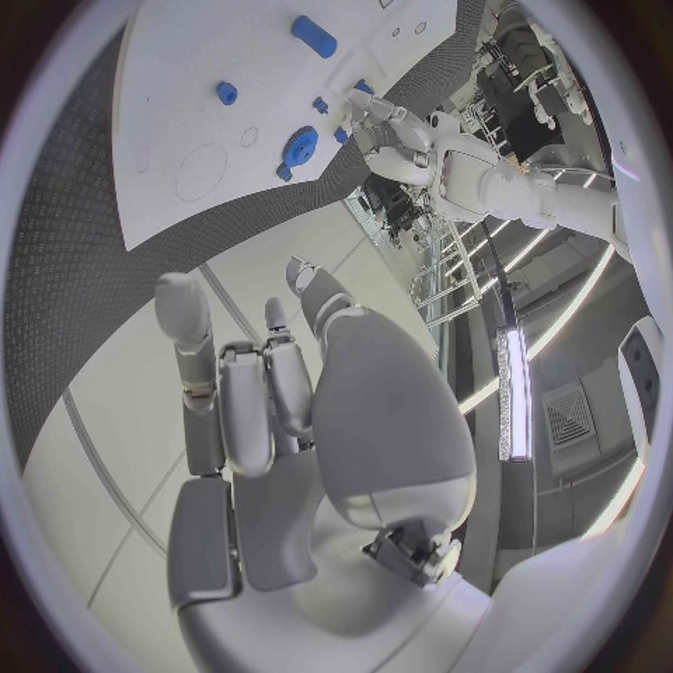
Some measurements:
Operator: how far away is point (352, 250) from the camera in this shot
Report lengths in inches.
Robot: 54.9 inches.
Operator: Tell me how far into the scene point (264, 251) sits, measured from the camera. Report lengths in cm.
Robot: 110.9 centimetres.
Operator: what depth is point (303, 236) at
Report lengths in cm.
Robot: 124.1 centimetres.
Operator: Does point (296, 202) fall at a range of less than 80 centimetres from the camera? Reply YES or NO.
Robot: YES.
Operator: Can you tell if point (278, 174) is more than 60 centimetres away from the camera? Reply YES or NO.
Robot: NO.
